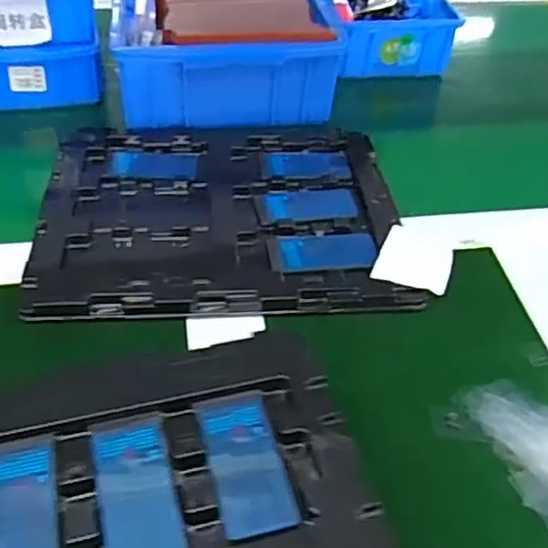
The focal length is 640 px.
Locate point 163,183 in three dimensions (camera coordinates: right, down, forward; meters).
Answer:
(-0.091, -0.074, 0.522)

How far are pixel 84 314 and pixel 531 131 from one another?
910 millimetres

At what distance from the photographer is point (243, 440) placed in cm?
33.3

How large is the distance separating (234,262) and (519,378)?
0.20 metres

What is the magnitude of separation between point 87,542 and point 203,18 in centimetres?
47.2

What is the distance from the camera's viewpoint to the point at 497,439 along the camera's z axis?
386 millimetres

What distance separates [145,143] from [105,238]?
0.13 metres

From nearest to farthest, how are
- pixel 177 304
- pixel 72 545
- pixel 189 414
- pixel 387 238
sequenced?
1. pixel 72 545
2. pixel 189 414
3. pixel 177 304
4. pixel 387 238

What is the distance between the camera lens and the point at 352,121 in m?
0.70

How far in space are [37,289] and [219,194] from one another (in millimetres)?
160

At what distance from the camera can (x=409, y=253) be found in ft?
1.53

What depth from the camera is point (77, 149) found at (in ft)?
1.75

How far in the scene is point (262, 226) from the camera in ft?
1.60

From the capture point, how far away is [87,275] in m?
0.44

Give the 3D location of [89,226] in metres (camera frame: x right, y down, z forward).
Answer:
(-0.138, -0.036, 0.475)

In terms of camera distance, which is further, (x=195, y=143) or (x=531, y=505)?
(x=195, y=143)

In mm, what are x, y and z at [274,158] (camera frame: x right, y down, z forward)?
(0, -101, 558)

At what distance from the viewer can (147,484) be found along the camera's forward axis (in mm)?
311

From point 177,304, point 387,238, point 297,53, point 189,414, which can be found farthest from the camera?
point 297,53

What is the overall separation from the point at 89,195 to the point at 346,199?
20.6 centimetres

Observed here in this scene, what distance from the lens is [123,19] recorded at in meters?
0.66

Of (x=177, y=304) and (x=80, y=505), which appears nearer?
(x=80, y=505)

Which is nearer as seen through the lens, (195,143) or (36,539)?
(36,539)
